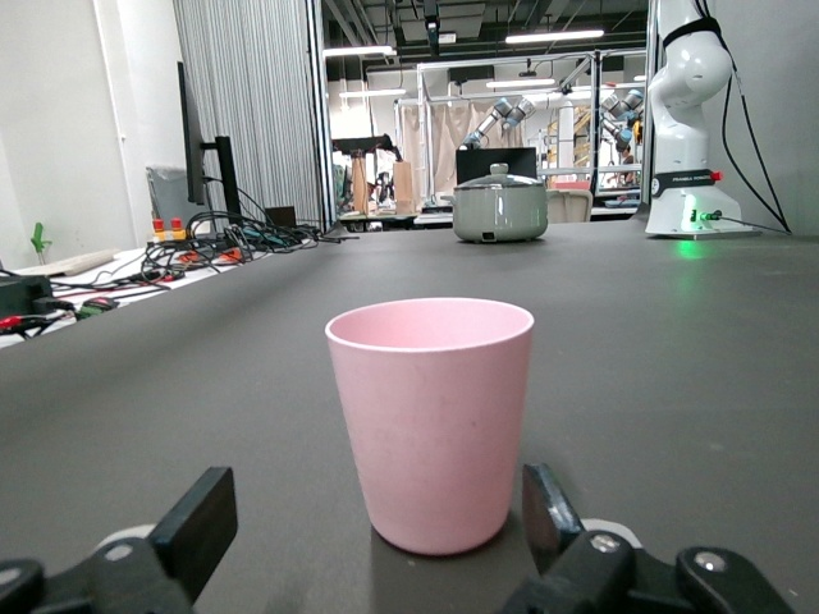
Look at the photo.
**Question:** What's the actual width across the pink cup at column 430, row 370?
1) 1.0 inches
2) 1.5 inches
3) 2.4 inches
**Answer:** 3

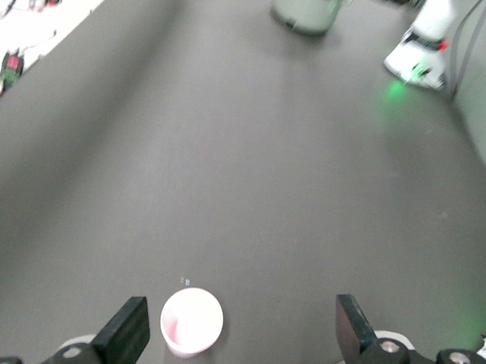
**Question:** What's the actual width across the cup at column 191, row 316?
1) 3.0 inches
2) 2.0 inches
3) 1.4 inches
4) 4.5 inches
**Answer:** 1

